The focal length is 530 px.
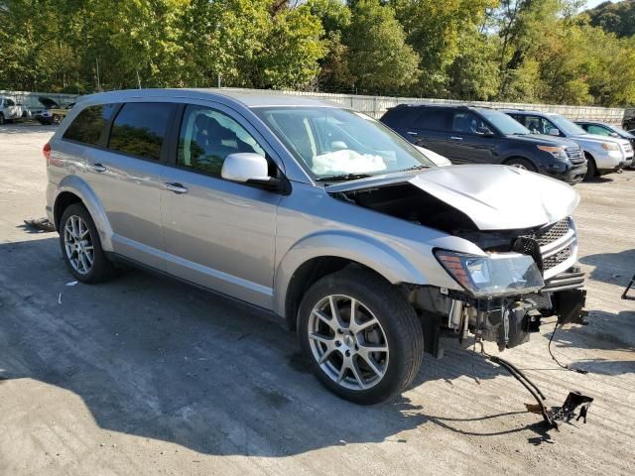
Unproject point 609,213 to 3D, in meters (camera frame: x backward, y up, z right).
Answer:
(-9.84, 0.45, 5.42)

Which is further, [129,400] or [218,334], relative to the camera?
[218,334]

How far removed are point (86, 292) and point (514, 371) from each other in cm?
382

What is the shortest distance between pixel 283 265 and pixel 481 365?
164cm

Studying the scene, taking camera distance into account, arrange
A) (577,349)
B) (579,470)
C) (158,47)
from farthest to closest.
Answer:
(158,47) → (577,349) → (579,470)

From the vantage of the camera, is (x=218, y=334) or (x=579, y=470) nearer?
(x=579, y=470)

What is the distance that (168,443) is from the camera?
289 centimetres

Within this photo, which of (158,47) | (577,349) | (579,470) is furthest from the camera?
(158,47)

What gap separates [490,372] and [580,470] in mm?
1054

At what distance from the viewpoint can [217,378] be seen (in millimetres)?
3557

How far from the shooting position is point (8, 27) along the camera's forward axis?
120ft

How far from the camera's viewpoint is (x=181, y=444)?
9.46 ft

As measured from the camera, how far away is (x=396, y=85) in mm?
33812

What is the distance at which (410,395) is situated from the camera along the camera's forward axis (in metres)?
3.41

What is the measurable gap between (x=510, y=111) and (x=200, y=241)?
12.4 metres

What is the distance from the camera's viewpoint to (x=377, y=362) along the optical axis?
3.19 metres

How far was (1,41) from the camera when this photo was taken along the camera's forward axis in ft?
122

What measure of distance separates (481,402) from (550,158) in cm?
913

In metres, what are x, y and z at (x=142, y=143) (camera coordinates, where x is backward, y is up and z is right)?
(-4.47, 0.80, -1.48)

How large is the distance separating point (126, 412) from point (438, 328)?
1903 millimetres

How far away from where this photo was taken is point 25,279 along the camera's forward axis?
5.31 metres

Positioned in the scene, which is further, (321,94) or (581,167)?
(321,94)

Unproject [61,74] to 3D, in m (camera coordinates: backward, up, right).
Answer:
(-39.97, 12.29, -19.31)
